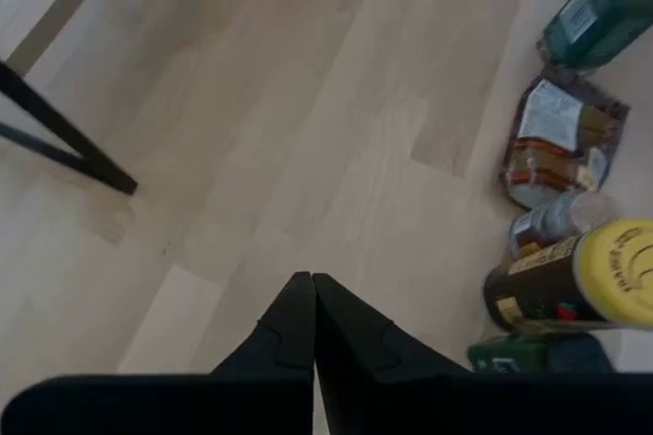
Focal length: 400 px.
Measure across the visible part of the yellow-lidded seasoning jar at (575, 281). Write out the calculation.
Real size ≈ 4.6 cm
Edge pixels: (575, 237), (577, 330)
Apparent size = √((577 - 575)² + (330 - 237)²) = 93 px
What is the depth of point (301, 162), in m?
0.31
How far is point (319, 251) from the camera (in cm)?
28.6
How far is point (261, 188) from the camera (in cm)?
30.2
